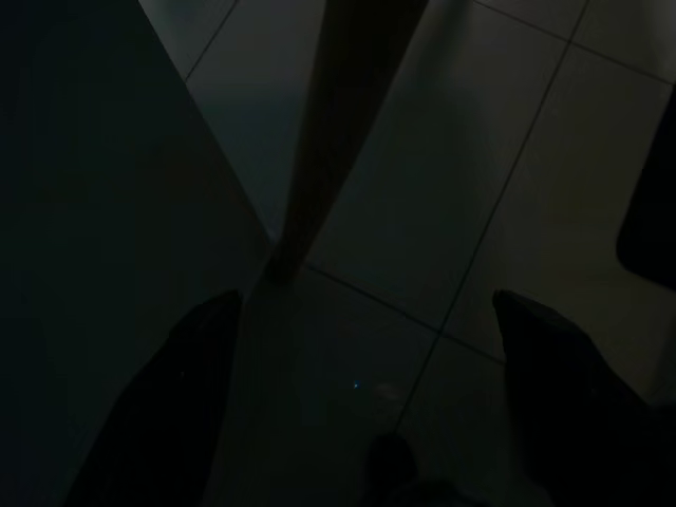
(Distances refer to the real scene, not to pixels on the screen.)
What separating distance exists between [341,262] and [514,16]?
23.43 inches

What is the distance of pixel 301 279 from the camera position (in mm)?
691

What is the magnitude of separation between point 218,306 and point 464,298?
638mm

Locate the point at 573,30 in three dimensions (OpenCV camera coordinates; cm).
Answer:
(45.3, -43.7, 81.3)

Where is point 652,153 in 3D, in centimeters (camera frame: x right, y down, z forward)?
(56.9, -18.6, 76.3)

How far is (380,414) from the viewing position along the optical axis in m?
0.650

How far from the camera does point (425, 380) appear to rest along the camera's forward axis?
663 mm

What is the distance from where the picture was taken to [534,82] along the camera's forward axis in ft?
2.578

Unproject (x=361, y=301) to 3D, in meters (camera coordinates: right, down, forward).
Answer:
(0.037, 0.073, 0.687)

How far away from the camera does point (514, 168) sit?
29.39 inches

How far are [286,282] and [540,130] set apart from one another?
529mm

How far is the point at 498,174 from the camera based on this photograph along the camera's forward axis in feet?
2.432

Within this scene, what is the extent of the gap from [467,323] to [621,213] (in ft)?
1.129

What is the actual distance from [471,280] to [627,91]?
0.487 meters

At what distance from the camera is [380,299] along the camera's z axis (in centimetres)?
68.7

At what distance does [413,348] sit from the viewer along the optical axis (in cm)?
67.4

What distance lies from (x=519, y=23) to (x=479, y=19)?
0.258 ft

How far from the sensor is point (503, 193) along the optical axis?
734 millimetres
